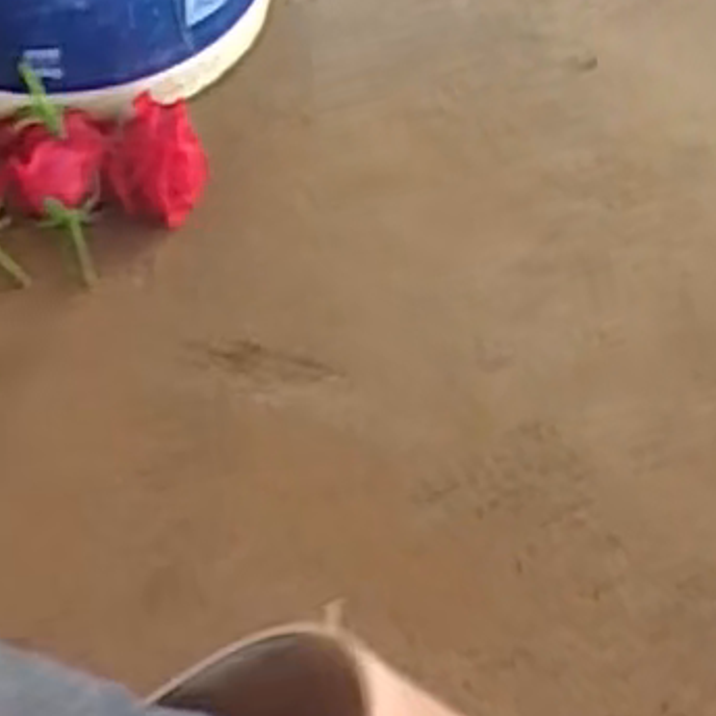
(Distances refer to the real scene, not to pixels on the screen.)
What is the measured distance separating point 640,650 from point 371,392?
0.649 ft

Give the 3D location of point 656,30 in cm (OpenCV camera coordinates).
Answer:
(20.1, -22.3, 105.1)

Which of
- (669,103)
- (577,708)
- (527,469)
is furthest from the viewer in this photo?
(669,103)

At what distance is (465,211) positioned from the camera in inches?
36.01

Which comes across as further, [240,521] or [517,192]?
[517,192]

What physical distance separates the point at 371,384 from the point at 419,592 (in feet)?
0.435

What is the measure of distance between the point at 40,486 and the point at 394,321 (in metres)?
0.220

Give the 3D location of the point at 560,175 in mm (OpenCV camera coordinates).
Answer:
(122, -111, 936)

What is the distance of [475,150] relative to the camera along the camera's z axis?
3.109 ft

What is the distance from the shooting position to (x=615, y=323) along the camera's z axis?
0.865 metres

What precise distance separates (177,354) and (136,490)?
0.277 ft

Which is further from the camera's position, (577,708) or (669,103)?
(669,103)

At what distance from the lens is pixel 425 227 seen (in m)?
0.907

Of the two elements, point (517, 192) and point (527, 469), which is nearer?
point (527, 469)

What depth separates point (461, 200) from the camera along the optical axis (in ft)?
3.024

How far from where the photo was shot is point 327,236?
89.3cm

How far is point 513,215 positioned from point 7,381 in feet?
1.041

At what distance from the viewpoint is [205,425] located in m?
0.814

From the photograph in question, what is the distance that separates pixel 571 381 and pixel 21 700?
543 mm

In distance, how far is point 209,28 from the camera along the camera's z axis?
0.946 m

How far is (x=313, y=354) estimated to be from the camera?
840mm

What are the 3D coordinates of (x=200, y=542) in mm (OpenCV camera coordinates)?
(-82, 96, 774)

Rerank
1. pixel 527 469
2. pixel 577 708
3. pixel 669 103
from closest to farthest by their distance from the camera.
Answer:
pixel 577 708
pixel 527 469
pixel 669 103
